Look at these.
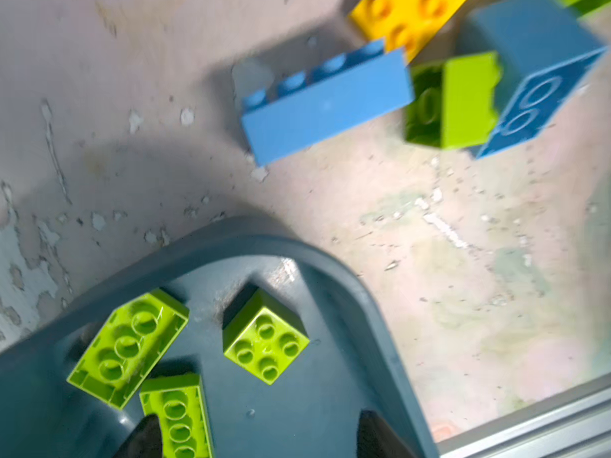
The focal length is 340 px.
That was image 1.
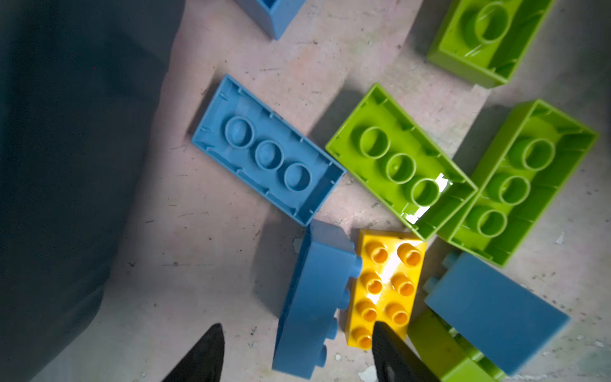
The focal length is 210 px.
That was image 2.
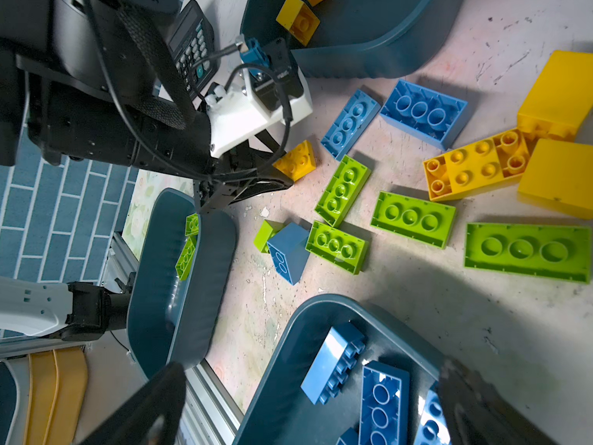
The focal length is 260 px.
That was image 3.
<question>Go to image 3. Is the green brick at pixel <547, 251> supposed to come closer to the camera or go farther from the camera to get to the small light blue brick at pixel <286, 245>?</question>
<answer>farther</answer>
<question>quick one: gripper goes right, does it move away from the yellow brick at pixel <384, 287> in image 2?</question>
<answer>No</answer>
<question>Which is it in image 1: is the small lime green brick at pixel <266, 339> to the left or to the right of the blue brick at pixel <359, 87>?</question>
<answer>left</answer>
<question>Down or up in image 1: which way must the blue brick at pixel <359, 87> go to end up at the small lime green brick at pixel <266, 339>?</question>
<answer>down</answer>
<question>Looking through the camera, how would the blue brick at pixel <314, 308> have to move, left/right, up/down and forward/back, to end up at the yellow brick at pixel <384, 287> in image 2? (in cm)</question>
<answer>3.9 right; 0.1 up; 1.9 forward</answer>
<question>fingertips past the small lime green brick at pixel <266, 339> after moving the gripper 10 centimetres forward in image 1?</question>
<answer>Yes</answer>
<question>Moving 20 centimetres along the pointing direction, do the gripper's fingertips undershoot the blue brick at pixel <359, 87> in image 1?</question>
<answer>No</answer>
